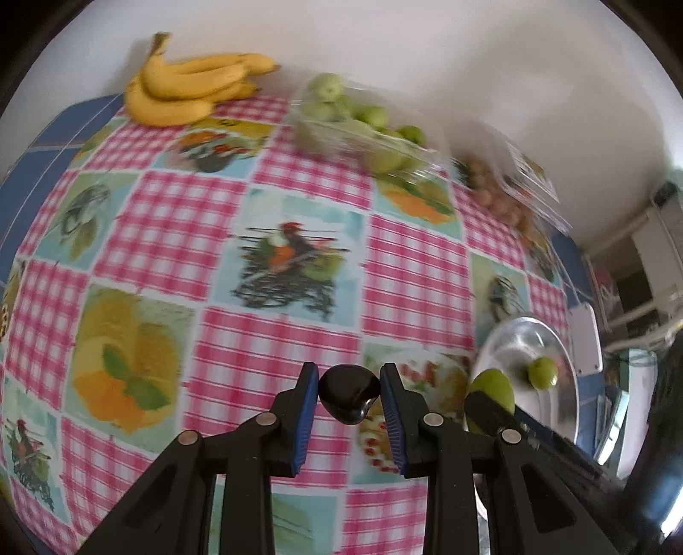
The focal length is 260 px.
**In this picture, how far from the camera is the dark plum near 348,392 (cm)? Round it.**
12 cm

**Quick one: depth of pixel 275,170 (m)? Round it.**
0.24 m

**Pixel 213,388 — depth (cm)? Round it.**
16 cm

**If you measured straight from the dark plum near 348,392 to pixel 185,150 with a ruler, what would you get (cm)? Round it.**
29 cm

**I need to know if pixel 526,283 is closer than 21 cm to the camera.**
no

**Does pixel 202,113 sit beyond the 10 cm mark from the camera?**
yes

